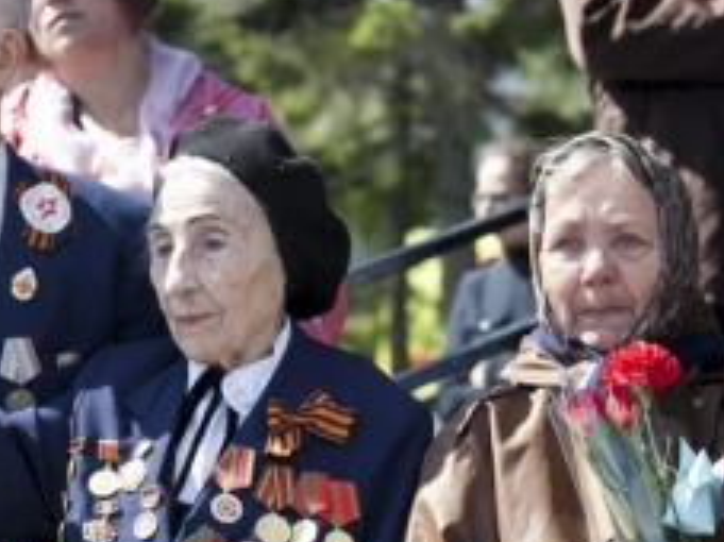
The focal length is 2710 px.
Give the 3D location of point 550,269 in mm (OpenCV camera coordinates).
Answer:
(268, -2, 3902)

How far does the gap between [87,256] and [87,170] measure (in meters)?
1.25

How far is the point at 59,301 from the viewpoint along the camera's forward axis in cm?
409

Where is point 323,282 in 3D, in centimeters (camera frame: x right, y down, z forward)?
(-6, 2, 402)

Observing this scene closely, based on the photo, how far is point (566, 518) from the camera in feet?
12.5

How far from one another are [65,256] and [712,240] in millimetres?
2158

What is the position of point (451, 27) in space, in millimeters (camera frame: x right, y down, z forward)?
(819, -2249, 25176)

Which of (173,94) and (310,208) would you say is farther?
(173,94)

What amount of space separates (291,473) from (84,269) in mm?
522

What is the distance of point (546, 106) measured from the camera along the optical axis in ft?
83.7

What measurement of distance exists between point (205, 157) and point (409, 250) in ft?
8.25

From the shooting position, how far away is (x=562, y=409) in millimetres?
3775

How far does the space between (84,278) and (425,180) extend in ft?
73.8

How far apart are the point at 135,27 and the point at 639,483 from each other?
202cm

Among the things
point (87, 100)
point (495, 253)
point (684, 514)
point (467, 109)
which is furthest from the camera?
point (467, 109)

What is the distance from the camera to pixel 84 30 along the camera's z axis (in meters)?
5.28

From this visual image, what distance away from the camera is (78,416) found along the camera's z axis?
3937mm

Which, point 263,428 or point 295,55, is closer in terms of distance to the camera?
point 263,428

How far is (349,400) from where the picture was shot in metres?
3.91

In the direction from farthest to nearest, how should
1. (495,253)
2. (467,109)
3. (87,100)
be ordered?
(467,109) > (495,253) > (87,100)

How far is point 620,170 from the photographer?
12.8 feet

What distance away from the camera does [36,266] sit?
13.4 feet

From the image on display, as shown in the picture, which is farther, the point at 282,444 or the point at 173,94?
the point at 173,94
